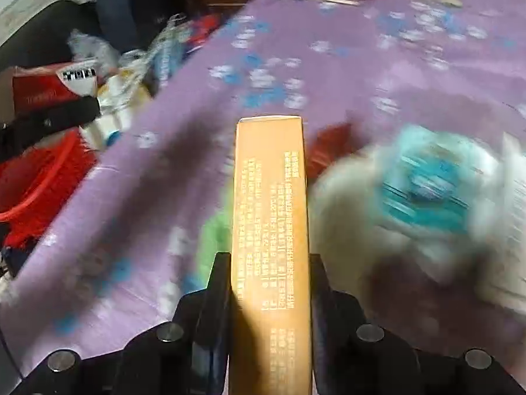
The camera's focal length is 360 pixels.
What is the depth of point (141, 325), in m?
0.26
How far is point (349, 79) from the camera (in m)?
0.37
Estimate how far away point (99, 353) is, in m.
0.25
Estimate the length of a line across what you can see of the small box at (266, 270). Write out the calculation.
Real size ≈ 2.2 cm
Opposite edges: (232, 270), (308, 270)
Size in the image = 308 − 232 = 76 px
